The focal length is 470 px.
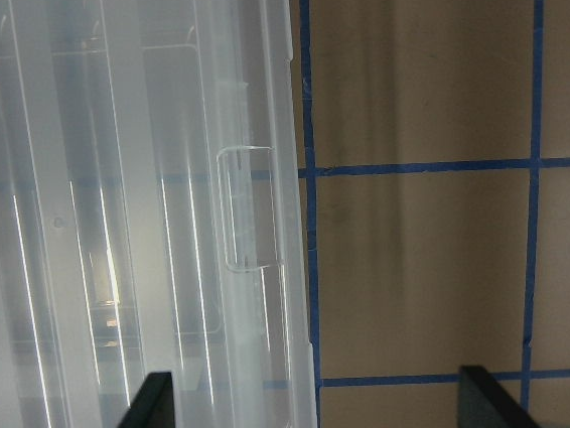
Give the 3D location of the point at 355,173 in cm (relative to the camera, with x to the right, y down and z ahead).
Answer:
(7.5, -4.2, 49.4)

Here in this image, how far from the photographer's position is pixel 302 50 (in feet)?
1.554

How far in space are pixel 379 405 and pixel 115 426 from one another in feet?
0.931

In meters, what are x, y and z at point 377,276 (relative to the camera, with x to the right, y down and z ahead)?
(0.100, 0.068, 0.511)

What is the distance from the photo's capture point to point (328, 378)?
529 millimetres

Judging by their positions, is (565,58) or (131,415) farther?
(565,58)

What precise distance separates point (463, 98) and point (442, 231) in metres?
0.140

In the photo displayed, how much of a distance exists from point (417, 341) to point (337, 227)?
158mm

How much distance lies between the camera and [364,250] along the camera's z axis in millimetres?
507

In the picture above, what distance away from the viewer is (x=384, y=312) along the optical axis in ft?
1.697

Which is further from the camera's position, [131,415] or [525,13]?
[525,13]

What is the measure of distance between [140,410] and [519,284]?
489mm

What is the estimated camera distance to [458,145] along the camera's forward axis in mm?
490

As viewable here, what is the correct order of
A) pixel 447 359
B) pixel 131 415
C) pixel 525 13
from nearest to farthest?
1. pixel 131 415
2. pixel 525 13
3. pixel 447 359

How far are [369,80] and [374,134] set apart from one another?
5.5 cm

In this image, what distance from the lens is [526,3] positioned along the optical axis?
0.469m

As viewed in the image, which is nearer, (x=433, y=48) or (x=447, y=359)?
(x=433, y=48)

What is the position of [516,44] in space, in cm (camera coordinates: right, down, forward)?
(23.4, -17.1, 47.5)

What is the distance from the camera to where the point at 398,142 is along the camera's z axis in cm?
48.9

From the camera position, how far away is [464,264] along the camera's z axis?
1.671ft

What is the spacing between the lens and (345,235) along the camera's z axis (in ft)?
1.653

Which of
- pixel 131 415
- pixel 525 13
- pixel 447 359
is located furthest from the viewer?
pixel 447 359

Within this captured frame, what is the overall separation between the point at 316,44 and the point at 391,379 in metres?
0.372
